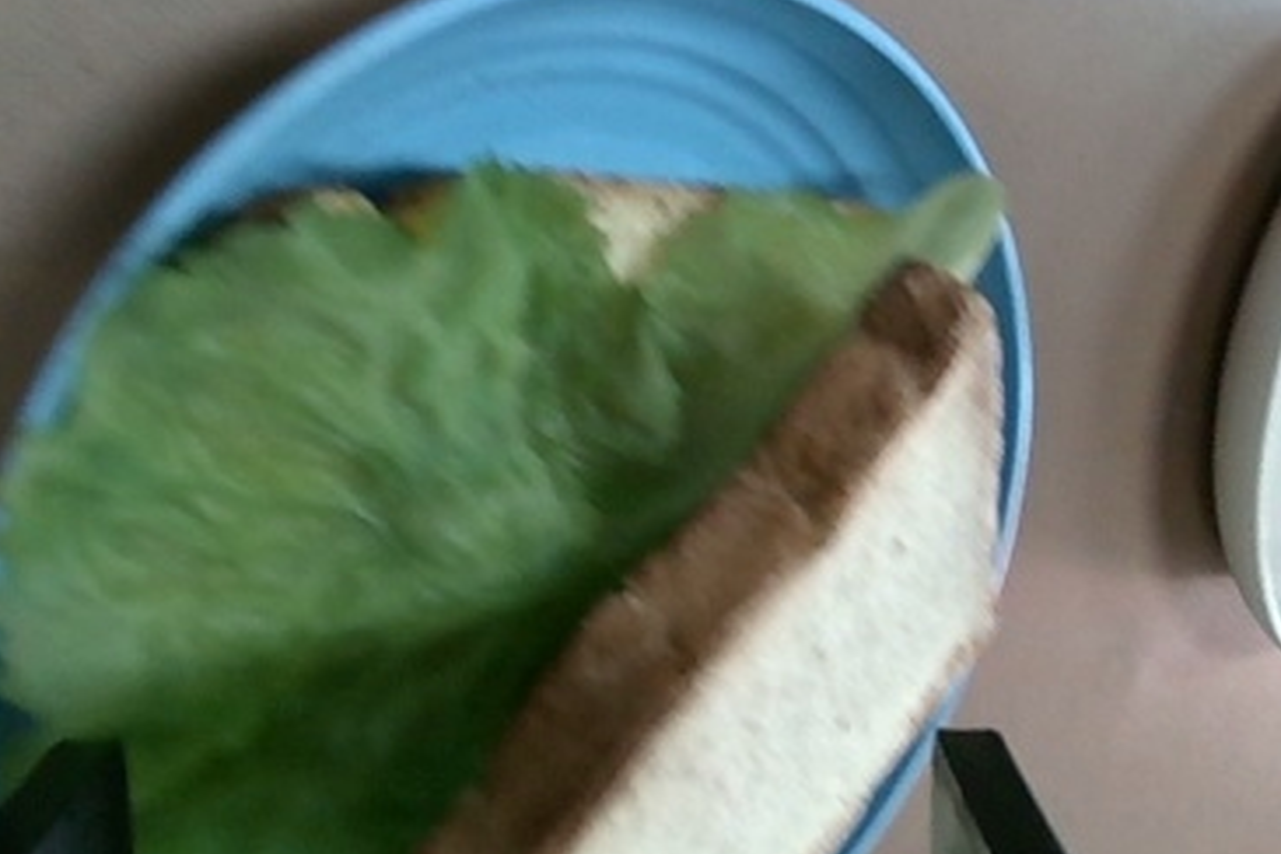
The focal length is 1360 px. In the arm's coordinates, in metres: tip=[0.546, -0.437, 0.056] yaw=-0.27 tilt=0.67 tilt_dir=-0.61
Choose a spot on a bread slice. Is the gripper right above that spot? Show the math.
Bread slice: pixel (701, 747)
Going straight down, the gripper lands at: (451, 685)
Offset right in the picture ≈ 0.021 m
Offset up in the picture ≈ -0.004 m
Picture right, in the arm's axes = (cos(yaw), sin(yaw)) = (cos(-0.27), sin(-0.27)) = (0.964, -0.267)
Picture up, in the arm's axes = (-sin(yaw), cos(yaw)) = (0.267, 0.964)
Move = offset right * picture right + offset up * picture up = 0.021 * (0.964, -0.267) + (-0.004) * (0.267, 0.964) = (0.019, -0.009) m
Goal = tip + move = (0.546, -0.437) + (0.019, -0.009) = (0.565, -0.446) m
Length of the move = sqrt(0.019^2 + (-0.009)^2) = 0.021 m
Lined up (within 0.02 m)? 0.021 >= 0.02, so no
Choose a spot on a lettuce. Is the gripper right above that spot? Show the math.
Lettuce: pixel (369, 446)
Going straight down, the gripper lands at: (451, 685)
Offset right in the picture ≈ -0.005 m
Offset up in the picture ≈ 0.033 m
Picture right, in the arm's axes = (cos(yaw), sin(yaw)) = (cos(-0.27), sin(-0.27)) = (0.964, -0.267)
Picture up, in the arm's axes = (-sin(yaw), cos(yaw)) = (0.267, 0.964)
Move = offset right * picture right + offset up * picture up = -0.005 * (0.964, -0.267) + 0.033 * (0.267, 0.964) = (0.004, 0.033) m
Goal = tip + move = (0.546, -0.437) + (0.004, 0.033) = (0.550, -0.404) m
Length of the move = sqrt(0.004^2 + 0.033^2) = 0.033 m
Lined up (within 0.02 m)? 0.033 >= 0.02, so no
